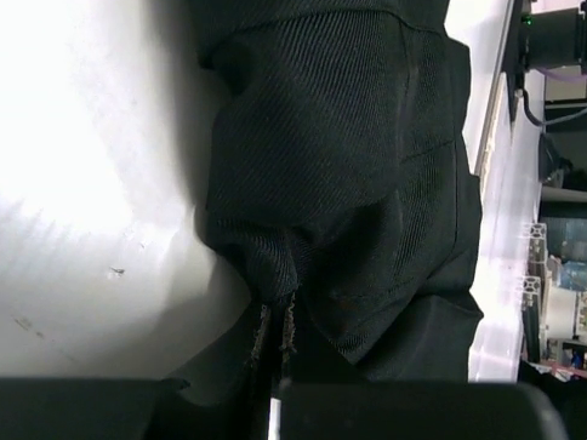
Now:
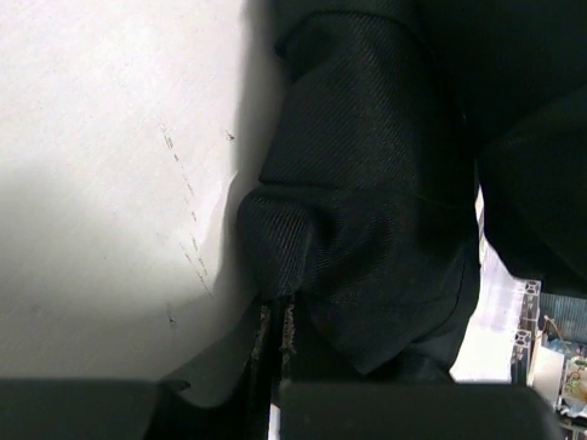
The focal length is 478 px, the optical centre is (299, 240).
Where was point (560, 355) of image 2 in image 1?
[572, 293]
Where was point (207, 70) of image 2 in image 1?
[62, 215]
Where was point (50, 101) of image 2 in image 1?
out of view
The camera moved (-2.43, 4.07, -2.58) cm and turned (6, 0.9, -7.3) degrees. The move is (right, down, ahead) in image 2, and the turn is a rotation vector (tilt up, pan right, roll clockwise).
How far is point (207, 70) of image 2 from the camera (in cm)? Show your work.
In image 1: (62, 215)
Lens distortion: small
With the camera's turn undone = (62, 215) rotated by (-6, -0.9, 7.3) degrees = (55, 234)
Disparity in y = 234 − 70 = 164 px
Pixels from centre = 234 − 240 = -6 px
Depth = (focal length × move down − pixels from centre × move ahead) ÷ disparity = (478 × 4.07 − (-6) × (-2.58)) ÷ 164 = (1945.46 − 15.48) ÷ 164 = 1929.98 ÷ 164 = 11.8 cm
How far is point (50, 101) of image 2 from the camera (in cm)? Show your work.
In image 1: out of view, so can't triangulate
Depth by eye ≈ 8.4 cm
